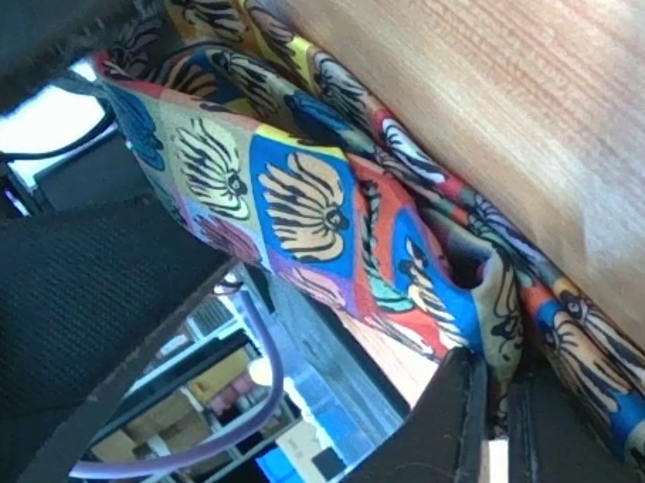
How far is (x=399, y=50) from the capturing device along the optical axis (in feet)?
0.43

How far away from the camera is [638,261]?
0.326ft

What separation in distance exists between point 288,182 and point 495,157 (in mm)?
44

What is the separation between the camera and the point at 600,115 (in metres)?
0.09

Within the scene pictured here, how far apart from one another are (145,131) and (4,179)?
0.35 meters

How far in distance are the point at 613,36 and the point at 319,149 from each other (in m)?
0.07

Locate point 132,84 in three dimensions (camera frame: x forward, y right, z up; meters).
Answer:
(0.173, -0.032, 0.028)

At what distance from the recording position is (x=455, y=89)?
0.12 meters

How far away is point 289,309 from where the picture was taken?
1.492 ft

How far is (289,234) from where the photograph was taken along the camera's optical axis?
16.1 centimetres

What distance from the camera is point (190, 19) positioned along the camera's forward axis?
0.591 ft

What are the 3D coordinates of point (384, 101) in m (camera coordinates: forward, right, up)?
(0.151, 0.011, 0.023)

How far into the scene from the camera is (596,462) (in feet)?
0.30

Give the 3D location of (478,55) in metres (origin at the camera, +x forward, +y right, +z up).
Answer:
(0.108, 0.019, 0.022)

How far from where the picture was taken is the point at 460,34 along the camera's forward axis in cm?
10.9
